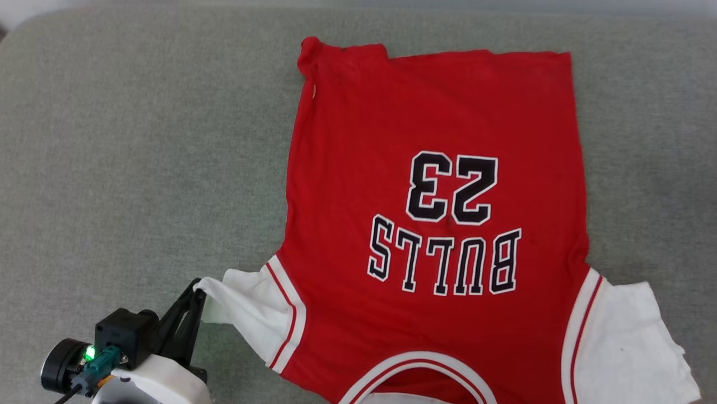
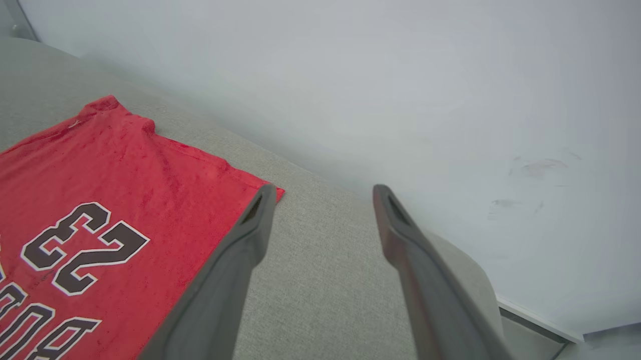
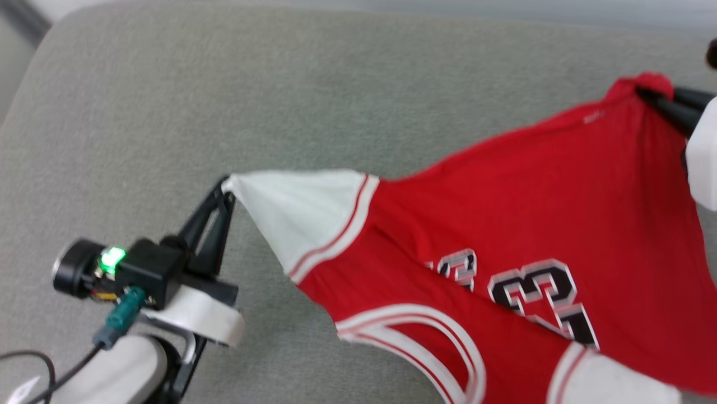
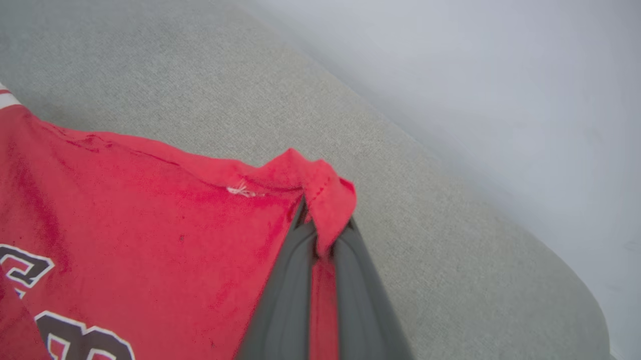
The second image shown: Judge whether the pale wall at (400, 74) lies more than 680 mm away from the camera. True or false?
false
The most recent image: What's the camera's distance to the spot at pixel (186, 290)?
184 mm
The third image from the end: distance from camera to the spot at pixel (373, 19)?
375 mm
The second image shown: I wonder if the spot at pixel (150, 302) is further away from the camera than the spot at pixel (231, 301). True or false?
true
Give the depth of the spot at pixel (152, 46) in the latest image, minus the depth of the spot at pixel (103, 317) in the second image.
84 mm
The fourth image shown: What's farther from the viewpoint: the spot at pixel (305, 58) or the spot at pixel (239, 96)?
the spot at pixel (305, 58)
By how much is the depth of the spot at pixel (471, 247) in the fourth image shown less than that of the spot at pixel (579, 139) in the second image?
88 mm
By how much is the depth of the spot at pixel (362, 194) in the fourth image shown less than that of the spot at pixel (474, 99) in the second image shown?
118 mm
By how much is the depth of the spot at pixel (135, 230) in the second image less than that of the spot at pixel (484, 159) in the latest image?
161 mm
